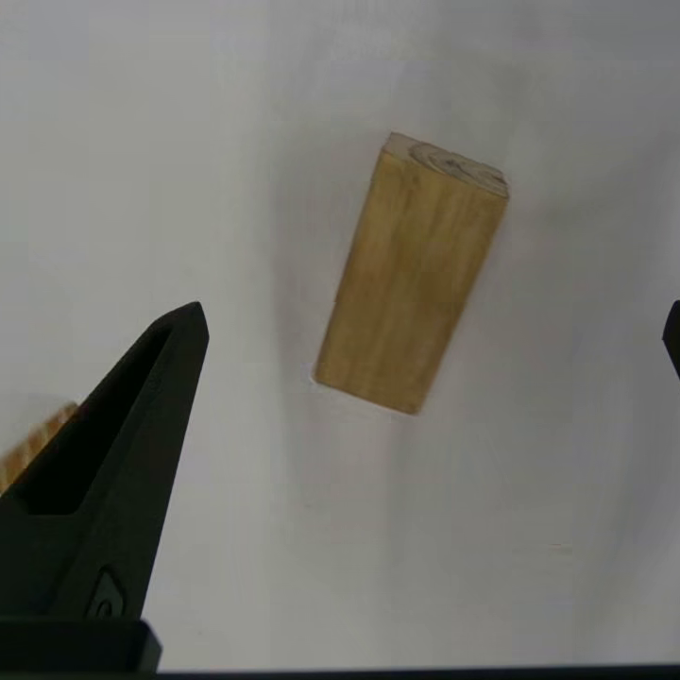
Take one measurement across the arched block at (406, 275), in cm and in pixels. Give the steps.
True size ≈ 2.9 cm
Opposite edges: (348, 254), (468, 298)
Size in the image = √((468 - 348)² + (298 - 254)²) = 128 px
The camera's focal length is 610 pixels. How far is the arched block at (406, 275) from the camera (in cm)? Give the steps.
Depth = focal length × true size / size in the image = 610 × 2.9 / 128 = 13.8 cm
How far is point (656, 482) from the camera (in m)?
0.198
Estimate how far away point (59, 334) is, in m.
0.192
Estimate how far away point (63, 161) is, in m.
0.165
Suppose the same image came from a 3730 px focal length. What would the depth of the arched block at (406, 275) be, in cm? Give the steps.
Depth = focal length × true size / size in the image = 3730 × 2.9 / 128 = 84.5 cm
